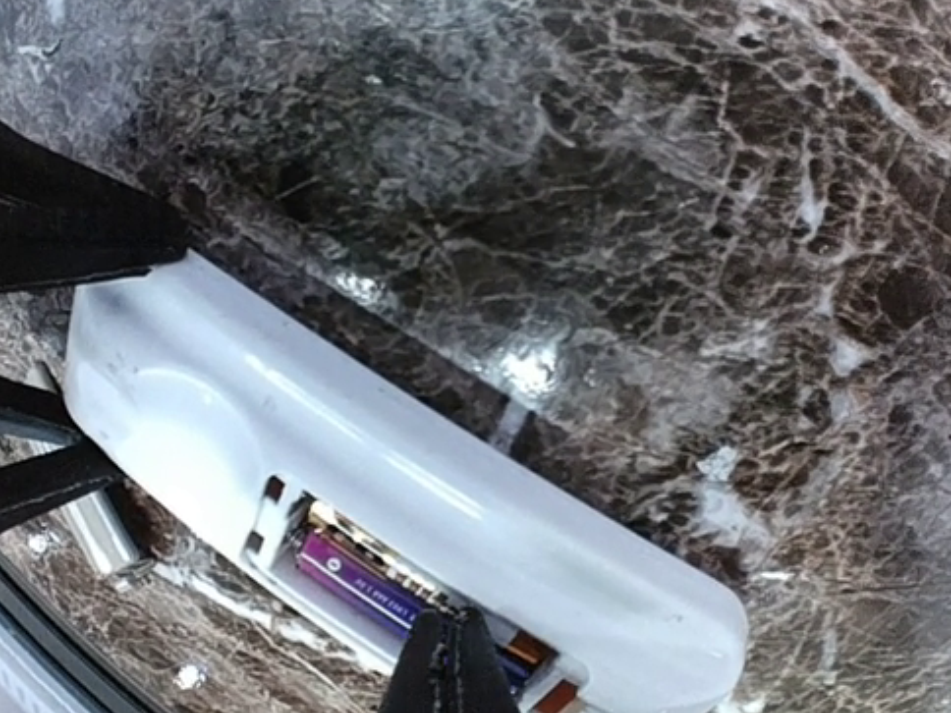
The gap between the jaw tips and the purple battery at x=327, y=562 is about 23 mm.
